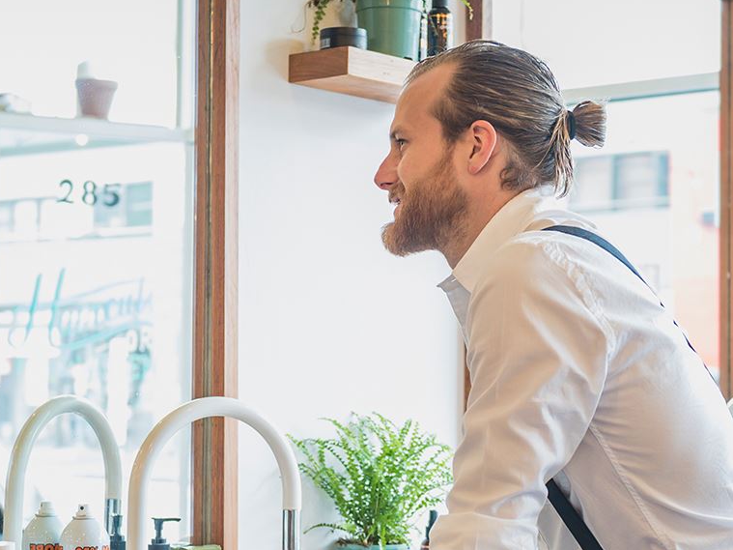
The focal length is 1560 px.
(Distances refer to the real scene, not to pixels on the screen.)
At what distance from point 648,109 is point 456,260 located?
5.85 ft

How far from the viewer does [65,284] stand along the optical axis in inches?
90.9

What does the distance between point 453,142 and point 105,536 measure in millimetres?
799

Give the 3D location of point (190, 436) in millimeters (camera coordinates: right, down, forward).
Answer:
(-277, 255, 2455)

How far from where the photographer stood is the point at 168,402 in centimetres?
243

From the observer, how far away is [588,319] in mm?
1544

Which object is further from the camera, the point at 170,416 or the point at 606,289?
the point at 170,416

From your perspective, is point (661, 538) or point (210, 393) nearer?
point (661, 538)

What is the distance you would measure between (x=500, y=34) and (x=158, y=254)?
967 mm

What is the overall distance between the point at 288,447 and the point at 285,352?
354 millimetres

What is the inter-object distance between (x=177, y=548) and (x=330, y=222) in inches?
25.7

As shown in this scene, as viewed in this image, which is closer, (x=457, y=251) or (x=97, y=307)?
(x=457, y=251)

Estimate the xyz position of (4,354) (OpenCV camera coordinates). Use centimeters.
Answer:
(-51, 11, 220)

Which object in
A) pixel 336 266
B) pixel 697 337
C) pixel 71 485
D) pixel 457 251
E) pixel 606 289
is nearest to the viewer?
pixel 606 289

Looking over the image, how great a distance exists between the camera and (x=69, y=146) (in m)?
2.32

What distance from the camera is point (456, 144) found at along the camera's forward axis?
1.85 meters

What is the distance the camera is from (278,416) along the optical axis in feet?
8.52

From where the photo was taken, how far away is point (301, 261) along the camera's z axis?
265 cm

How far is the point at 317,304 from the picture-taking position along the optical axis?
8.80ft

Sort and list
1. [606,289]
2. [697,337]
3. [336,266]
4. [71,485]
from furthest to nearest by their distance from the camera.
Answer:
[697,337] > [336,266] > [71,485] > [606,289]

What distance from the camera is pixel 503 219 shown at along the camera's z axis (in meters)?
1.78

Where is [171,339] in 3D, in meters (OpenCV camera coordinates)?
(-0.31, 0.10, 2.44)

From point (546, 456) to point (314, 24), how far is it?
1.33m
